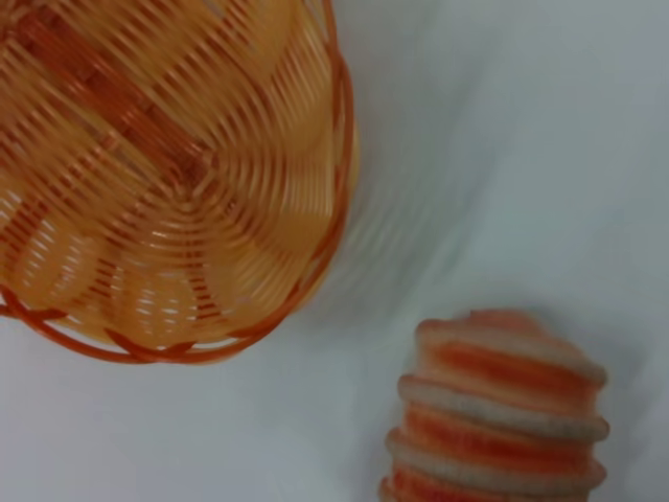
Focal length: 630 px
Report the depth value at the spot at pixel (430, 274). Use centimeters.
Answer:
Approximately 20.2 cm.
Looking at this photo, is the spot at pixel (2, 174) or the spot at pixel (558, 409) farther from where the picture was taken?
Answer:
The spot at pixel (2, 174).
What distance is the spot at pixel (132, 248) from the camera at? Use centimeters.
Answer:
Approximately 19.2 cm.
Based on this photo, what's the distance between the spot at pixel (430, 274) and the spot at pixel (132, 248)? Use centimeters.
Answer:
Approximately 9.2 cm.
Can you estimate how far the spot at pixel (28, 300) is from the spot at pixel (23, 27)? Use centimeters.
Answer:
Approximately 8.9 cm.
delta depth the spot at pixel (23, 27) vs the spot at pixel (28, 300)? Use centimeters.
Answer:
Approximately 2.9 cm.
